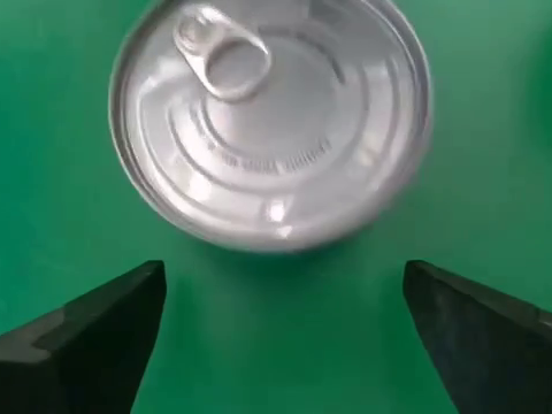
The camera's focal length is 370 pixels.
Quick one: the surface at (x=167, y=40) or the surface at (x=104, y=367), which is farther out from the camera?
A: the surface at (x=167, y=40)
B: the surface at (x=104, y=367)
A
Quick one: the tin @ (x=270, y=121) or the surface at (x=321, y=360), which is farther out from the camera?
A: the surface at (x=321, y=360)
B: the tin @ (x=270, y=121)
A
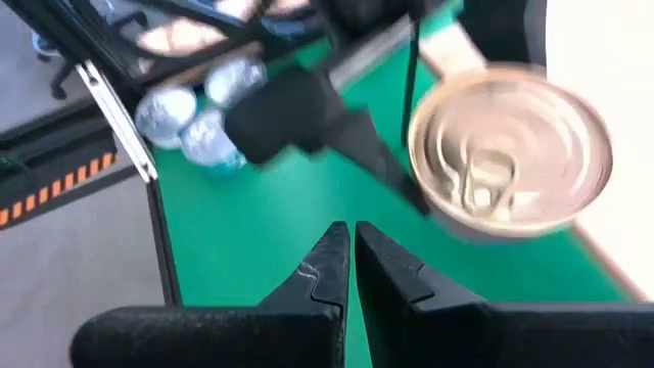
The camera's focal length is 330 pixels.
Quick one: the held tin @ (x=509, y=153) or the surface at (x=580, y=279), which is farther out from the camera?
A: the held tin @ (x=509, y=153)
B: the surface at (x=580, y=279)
B
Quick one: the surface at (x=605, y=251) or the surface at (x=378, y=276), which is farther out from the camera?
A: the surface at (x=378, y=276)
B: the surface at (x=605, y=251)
B
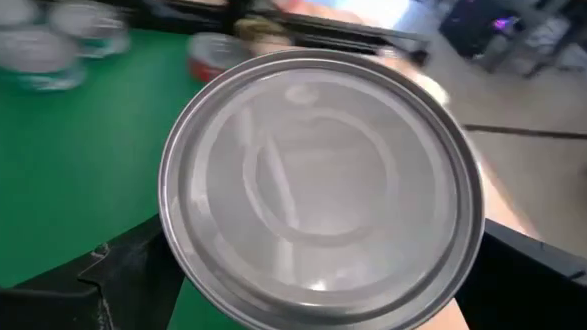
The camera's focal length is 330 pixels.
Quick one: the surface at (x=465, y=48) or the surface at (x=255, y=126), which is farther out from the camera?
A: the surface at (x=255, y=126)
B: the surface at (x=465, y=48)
B
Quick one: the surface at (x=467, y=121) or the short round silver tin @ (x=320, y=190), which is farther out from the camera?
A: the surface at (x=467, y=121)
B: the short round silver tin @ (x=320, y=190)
A
